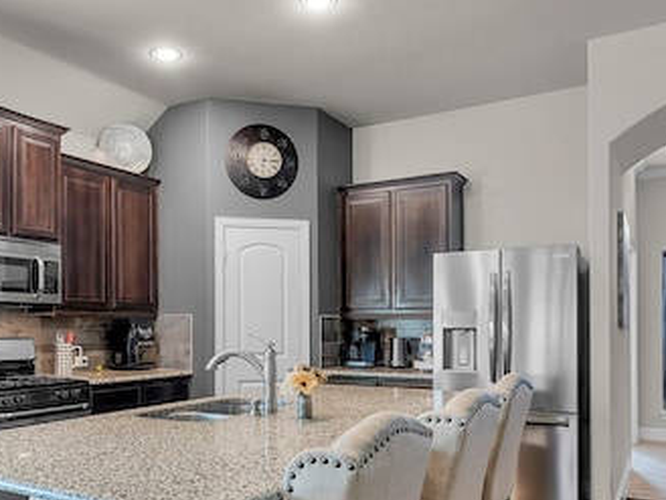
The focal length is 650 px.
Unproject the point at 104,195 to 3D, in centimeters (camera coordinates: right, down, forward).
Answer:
(-164, -38, 454)

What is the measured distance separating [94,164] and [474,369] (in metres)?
2.95

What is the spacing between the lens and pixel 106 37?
12.9 feet

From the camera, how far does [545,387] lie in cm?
412

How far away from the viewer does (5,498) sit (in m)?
1.49

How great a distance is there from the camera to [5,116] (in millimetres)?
3721

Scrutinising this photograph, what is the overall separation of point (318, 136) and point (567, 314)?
91.8 inches

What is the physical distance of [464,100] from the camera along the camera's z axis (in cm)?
522

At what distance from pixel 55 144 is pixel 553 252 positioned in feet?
10.5

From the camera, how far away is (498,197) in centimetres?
520

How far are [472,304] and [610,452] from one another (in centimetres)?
121

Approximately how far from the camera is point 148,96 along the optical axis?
4.91 meters

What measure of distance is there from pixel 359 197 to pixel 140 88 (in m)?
1.87

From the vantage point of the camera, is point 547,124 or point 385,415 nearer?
point 385,415

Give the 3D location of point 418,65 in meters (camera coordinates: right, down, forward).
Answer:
(0.55, -1.21, 4.53)

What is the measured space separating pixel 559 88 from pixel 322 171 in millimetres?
1826

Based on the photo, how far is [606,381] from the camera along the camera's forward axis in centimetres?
405

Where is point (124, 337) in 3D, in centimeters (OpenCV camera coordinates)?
(-162, 68, 484)

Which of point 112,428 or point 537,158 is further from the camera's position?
point 537,158

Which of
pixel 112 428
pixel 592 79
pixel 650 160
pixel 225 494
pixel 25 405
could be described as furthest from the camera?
pixel 650 160

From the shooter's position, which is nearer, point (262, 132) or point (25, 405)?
point (25, 405)

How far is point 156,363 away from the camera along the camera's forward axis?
493 cm

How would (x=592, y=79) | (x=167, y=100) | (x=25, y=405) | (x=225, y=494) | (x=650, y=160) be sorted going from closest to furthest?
(x=225, y=494) → (x=25, y=405) → (x=592, y=79) → (x=167, y=100) → (x=650, y=160)
